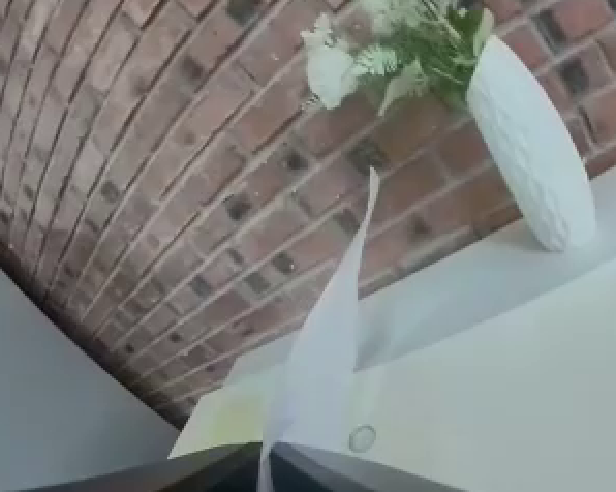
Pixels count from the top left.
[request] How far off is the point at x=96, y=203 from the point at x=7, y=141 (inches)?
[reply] approx. 10.9 inches
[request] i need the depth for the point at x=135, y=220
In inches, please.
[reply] approx. 20.1 inches
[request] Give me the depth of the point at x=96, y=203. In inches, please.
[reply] approx. 20.0 inches
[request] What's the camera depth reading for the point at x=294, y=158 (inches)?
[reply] approx. 16.2 inches
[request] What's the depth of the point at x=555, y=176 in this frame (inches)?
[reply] approx. 9.7 inches
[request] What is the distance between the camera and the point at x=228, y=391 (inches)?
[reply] approx. 16.3 inches
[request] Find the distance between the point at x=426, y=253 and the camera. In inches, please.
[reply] approx. 17.1 inches
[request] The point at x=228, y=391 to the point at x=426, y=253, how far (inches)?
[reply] approx. 13.8 inches
